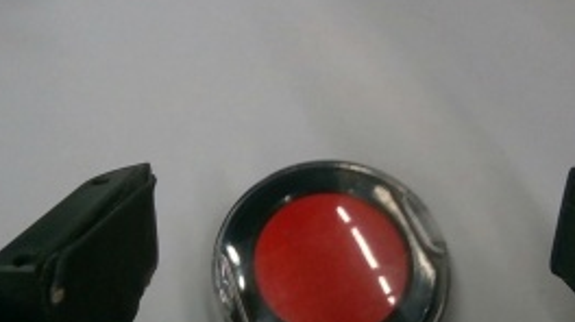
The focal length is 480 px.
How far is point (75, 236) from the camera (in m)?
0.070
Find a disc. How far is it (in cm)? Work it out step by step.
Location: (332, 268)
Edge pixels: (214, 273), (447, 273)
Size in pixels = 447 - 214 = 233 px
Real size ≈ 6.0 cm
Distance from the camera = focal length * real size / size in pixels = 480 * 6.0 / 233 = 12.4 cm
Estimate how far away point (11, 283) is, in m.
0.060
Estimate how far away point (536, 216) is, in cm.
13.9
